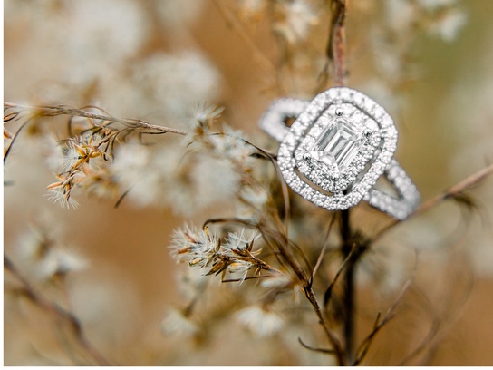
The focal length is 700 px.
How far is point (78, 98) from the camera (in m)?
0.093
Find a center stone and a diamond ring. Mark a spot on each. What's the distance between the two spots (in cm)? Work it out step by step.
Center stone: pixel (338, 145), depth ≈ 7.9 cm
Diamond ring: pixel (341, 150), depth ≈ 7.9 cm
Offset across the image ≈ 0.1 cm
Depth offset = 7.9 − 7.9 = 0.0 cm
Distance = √(offset across the image² + depth offset²) = √(0.1² + 0.0²) = 0.1 cm
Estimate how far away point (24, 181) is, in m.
0.116
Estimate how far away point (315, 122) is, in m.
0.079
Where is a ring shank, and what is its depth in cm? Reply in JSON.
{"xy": [373, 194], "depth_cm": 8.4}
